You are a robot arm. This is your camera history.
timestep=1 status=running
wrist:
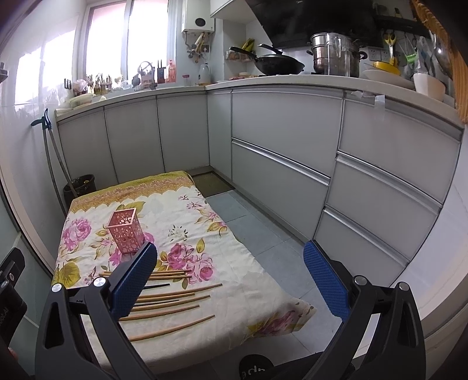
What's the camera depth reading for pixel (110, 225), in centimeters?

39.0cm.

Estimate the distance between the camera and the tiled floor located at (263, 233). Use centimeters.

95.1cm.

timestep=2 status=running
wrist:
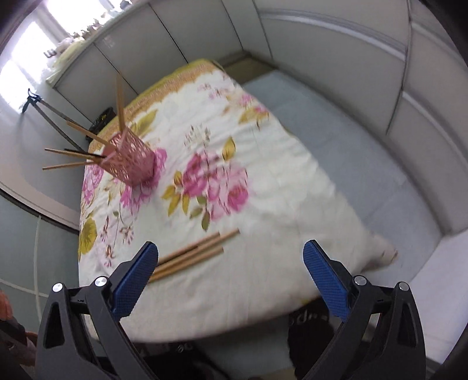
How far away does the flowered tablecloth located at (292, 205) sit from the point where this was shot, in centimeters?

21.7cm.

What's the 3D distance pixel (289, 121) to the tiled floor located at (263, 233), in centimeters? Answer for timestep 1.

59.0cm.

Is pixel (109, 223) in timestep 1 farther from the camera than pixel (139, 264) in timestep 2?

Yes.

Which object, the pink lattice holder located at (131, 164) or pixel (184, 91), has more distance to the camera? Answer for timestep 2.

Pixel (184, 91).

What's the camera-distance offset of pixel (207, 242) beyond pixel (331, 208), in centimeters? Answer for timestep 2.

4.4cm.

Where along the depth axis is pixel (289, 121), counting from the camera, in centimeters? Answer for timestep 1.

69.6cm.

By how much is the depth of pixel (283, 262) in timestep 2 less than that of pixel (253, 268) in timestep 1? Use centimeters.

20.1cm.

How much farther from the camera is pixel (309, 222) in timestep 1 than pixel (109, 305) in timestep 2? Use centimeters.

69.9cm.

